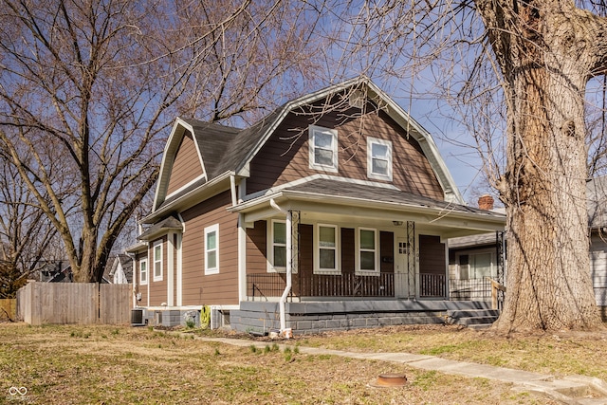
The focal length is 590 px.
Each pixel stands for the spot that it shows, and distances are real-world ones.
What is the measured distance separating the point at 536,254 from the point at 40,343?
9156 millimetres

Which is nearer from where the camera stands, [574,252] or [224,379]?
[224,379]

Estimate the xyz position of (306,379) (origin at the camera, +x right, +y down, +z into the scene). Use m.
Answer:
(0.04, 2.07, 6.88)

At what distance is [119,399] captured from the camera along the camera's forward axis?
5.47m

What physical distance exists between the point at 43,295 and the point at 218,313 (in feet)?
26.0

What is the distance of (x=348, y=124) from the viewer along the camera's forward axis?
1758 cm

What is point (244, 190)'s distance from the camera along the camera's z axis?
50.1ft

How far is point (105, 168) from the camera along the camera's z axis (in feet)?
82.2

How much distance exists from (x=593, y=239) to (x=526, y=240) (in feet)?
40.6

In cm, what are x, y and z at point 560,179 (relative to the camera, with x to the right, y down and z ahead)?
(391, -35, 898)

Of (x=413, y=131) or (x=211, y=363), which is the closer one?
(x=211, y=363)

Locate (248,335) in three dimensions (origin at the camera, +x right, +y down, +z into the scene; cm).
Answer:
(-128, 311, 1380)

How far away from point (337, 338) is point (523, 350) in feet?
15.2

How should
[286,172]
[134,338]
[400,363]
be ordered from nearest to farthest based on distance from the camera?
[400,363] → [134,338] → [286,172]

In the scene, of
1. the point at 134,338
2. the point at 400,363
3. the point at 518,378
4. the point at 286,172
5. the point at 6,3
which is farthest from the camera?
the point at 6,3

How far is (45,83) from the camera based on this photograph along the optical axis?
21.5 meters

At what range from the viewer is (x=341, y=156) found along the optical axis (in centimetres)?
1741

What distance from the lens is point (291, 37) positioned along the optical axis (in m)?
8.29

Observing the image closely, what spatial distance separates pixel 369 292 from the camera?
17.0 metres

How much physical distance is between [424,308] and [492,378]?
30.0 ft

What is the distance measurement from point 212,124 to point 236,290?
665cm

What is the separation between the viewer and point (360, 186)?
1692cm

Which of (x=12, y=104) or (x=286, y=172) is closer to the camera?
(x=286, y=172)
